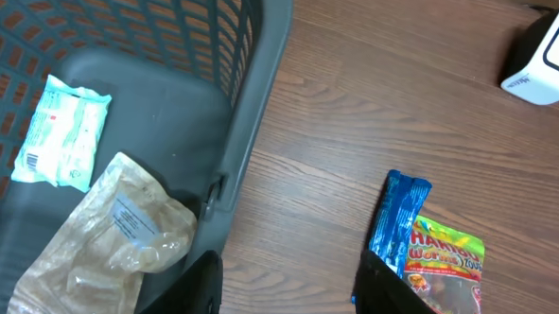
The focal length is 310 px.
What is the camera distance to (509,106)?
496 millimetres

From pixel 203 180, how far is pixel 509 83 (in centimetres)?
49.2

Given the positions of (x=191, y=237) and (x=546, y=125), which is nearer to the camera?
(x=191, y=237)

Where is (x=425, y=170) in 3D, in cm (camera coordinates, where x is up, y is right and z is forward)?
(-2.1, 22.6, 47.1)

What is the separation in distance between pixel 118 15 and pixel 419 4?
44.7 centimetres

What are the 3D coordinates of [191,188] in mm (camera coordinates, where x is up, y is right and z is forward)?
(-41, -114, 403)

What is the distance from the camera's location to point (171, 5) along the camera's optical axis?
0.873 feet

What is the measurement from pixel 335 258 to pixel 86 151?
357 millimetres

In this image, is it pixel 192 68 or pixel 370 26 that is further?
pixel 370 26

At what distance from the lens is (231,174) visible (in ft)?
0.53

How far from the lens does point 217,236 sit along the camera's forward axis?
6.36 inches

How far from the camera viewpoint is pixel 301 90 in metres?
0.46

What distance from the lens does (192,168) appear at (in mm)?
406

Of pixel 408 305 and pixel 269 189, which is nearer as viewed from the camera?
pixel 408 305

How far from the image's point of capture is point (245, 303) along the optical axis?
0.43 meters

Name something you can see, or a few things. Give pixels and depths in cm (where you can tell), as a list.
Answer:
- white-green packet (62,130): 36.7 cm
- clear crumpled bag (109,243)
- Haribo bag (446,270): 40.4 cm

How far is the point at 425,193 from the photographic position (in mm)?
428

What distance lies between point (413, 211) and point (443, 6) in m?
0.35
